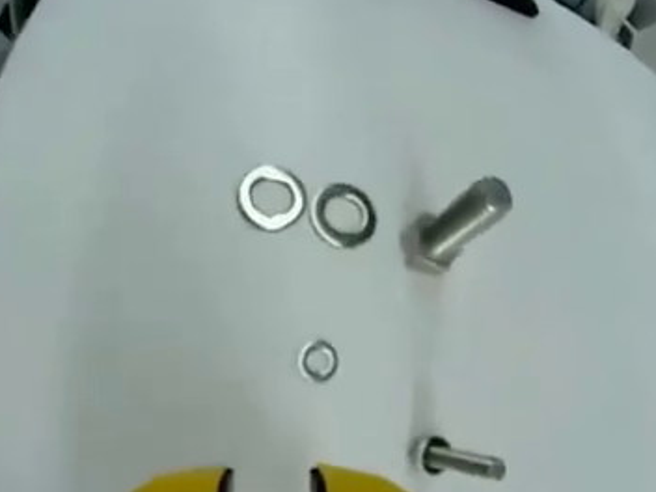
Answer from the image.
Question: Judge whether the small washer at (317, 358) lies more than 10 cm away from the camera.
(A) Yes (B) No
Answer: A

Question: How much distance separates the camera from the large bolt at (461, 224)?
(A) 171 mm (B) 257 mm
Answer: A

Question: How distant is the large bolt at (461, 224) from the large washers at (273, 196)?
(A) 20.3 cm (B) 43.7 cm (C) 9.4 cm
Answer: C

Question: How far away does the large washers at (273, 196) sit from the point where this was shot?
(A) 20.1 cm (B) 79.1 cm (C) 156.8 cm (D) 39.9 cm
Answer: A

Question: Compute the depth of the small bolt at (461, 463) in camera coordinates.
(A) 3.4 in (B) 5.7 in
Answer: B

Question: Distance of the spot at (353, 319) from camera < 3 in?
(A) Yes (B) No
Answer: B

